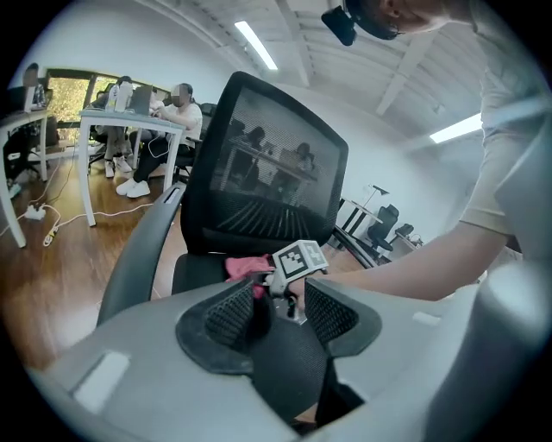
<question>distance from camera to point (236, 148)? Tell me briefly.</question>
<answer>About 272mm from the camera.</answer>
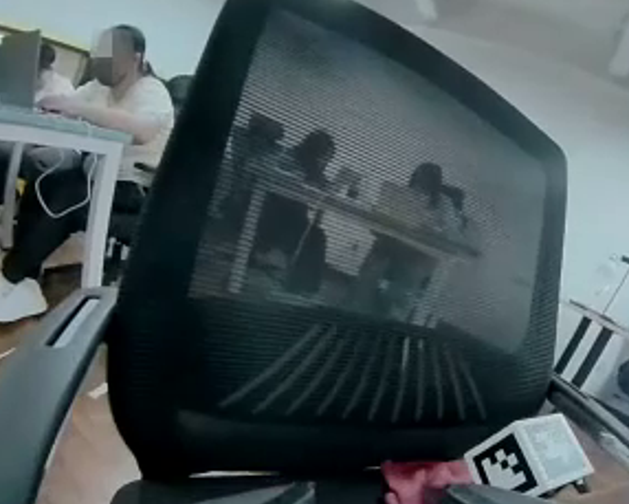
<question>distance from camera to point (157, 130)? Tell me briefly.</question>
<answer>About 1186mm from the camera.</answer>
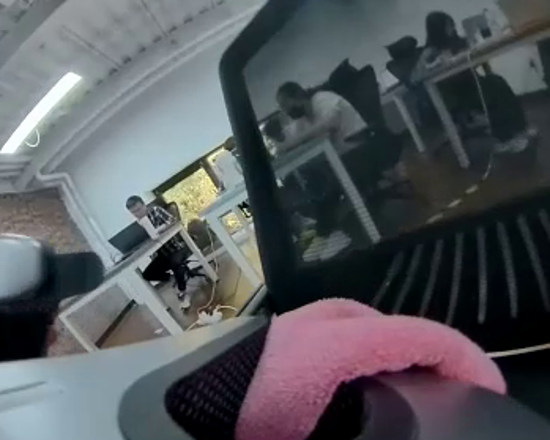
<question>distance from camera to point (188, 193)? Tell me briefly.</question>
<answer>About 3419mm from the camera.</answer>
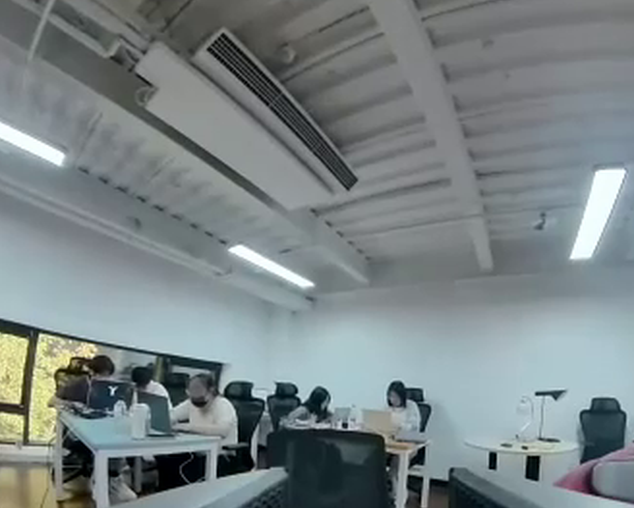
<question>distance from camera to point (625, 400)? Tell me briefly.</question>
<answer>About 1657mm from the camera.</answer>
